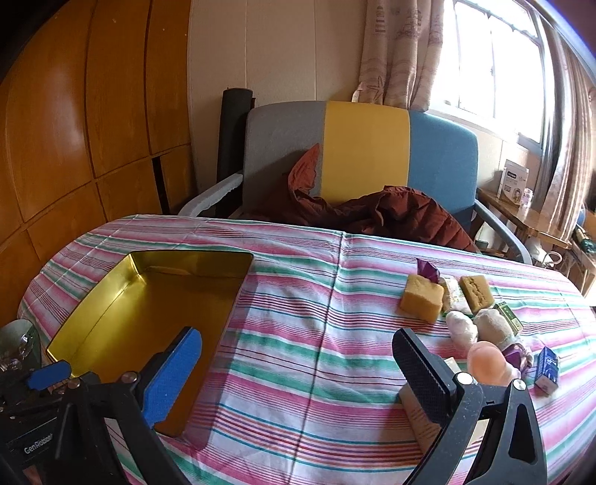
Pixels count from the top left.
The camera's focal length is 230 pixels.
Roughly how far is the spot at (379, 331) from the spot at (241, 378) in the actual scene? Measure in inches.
7.1 in
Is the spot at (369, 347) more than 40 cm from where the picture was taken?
no
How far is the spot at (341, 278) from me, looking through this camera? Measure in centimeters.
37.7 cm
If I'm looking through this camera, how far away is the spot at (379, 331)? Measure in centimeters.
27.5 cm
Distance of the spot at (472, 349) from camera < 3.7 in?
no
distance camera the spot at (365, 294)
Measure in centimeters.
33.8 cm
